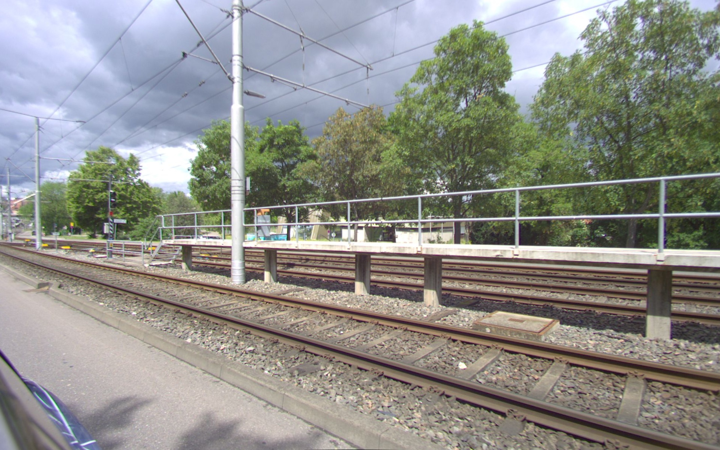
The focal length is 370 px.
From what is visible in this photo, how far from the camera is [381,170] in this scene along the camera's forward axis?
68.9 feet

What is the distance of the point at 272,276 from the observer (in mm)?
10119

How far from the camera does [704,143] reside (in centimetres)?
1265

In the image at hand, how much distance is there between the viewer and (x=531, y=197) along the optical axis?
18505 mm

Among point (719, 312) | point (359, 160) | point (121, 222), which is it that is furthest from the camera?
point (121, 222)

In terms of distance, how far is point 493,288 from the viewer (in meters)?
8.45

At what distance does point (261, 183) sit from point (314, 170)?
914 cm

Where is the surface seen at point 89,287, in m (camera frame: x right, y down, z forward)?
(-7.00, 1.65, 9.90)

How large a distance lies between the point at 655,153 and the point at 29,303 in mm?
19230

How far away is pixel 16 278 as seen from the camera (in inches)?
470

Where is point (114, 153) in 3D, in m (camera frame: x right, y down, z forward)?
(-40.10, -11.37, 62.45)

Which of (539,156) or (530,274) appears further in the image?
(539,156)

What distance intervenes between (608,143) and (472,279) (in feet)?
36.3

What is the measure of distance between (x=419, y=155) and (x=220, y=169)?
2150 centimetres

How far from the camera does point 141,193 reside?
63.2 metres

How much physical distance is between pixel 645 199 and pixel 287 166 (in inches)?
854

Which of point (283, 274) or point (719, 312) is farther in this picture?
point (283, 274)

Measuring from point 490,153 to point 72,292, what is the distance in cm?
1654

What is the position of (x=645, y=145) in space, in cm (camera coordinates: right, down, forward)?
(1060, -278, 1362)

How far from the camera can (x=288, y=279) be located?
1042cm

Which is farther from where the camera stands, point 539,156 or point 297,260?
point 539,156

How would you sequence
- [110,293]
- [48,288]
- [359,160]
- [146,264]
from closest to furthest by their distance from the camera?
[110,293] < [48,288] < [146,264] < [359,160]

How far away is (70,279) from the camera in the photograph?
11.9 meters
